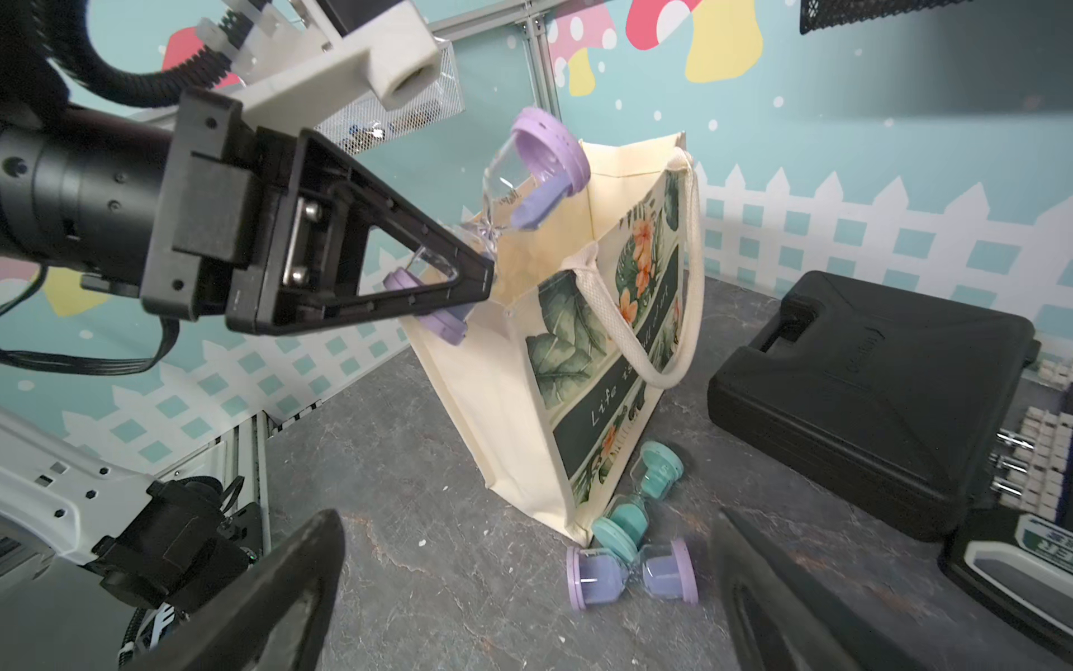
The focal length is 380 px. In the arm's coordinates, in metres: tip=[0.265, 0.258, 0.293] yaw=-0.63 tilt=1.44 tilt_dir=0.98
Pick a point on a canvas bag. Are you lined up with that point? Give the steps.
Canvas bag: pixel (506, 406)
Spot straight below the gripper: below the picture
Offset right in the picture ≈ -0.047 m
Offset up in the picture ≈ 0.156 m
Picture right, in the arm's axes = (cos(yaw), sin(yaw)) = (cos(-0.63), sin(-0.63)) = (0.808, -0.589)
Picture up, in the arm's axes = (-sin(yaw), cos(yaw)) = (0.589, 0.808)
Move = offset right * picture right + offset up * picture up = -0.047 * (0.808, -0.589) + 0.156 * (0.589, 0.808) = (0.054, 0.154) m
Target = tip + move = (0.265, 0.258) + (0.054, 0.154) = (0.319, 0.412) m
Distance to move = sqrt(0.054^2 + 0.154^2) = 0.163 m
Lined up (within 0.02 m)? 0.163 >= 0.02, so no
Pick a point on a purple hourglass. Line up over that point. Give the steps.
Purple hourglass: pixel (539, 169)
Spot straight below the gripper: below the picture
Offset right in the picture ≈ 0.017 m
Offset up in the picture ≈ 0.131 m
Picture right, in the arm's axes = (cos(yaw), sin(yaw)) = (cos(-0.63), sin(-0.63)) = (0.808, -0.589)
Picture up, in the arm's axes = (-sin(yaw), cos(yaw)) = (0.589, 0.808)
Move = offset right * picture right + offset up * picture up = 0.017 * (0.808, -0.589) + 0.131 * (0.589, 0.808) = (0.091, 0.096) m
Target = tip + move = (0.265, 0.258) + (0.091, 0.096) = (0.356, 0.354) m
Distance to move = sqrt(0.091^2 + 0.096^2) = 0.132 m
Lined up already (within 0.02 m)? 0.132 >= 0.02, so no
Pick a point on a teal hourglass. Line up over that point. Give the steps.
Teal hourglass: pixel (644, 487)
Spot straight below the gripper: below the picture
Offset right in the picture ≈ 0.051 m
Offset up in the picture ≈ 0.177 m
Picture right, in the arm's axes = (cos(yaw), sin(yaw)) = (cos(-0.63), sin(-0.63)) = (0.808, -0.589)
Picture up, in the arm's axes = (-sin(yaw), cos(yaw)) = (0.589, 0.808)
Move = offset right * picture right + offset up * picture up = 0.051 * (0.808, -0.589) + 0.177 * (0.589, 0.808) = (0.145, 0.113) m
Target = tip + move = (0.265, 0.258) + (0.145, 0.113) = (0.410, 0.371) m
Distance to move = sqrt(0.145^2 + 0.113^2) = 0.184 m
Lined up already (within 0.02 m)? 0.184 >= 0.02, so no
